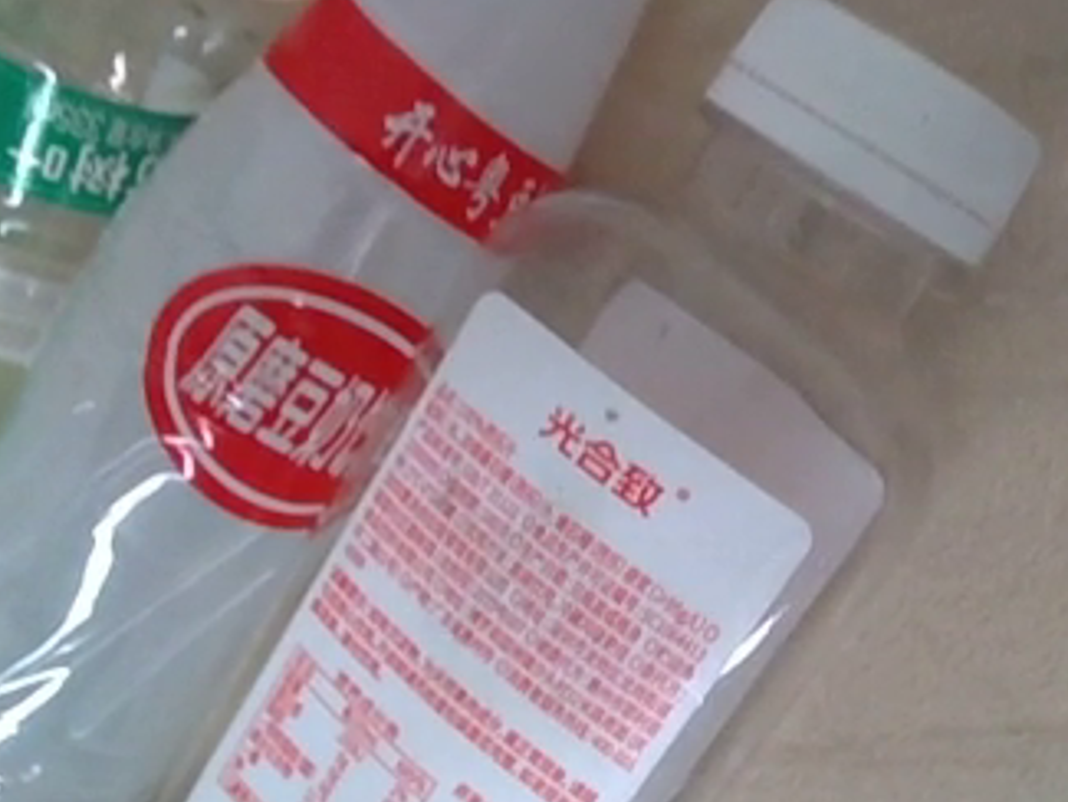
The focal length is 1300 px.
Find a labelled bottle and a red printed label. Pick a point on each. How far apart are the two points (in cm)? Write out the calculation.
Labelled bottle: pixel (27, 659), depth ≈ 18.8 cm
Red printed label: pixel (277, 363), depth ≈ 17.2 cm
Gap across the image ≈ 5.9 cm
Depth gap = 18.8 - 17.2 = 1.6 cm
Distance = √(gap across the image² + depth gap²) = √(5.9² + 1.6²) = 6.1 cm
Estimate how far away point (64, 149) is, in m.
0.20
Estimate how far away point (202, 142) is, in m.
0.18
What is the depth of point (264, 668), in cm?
17.9
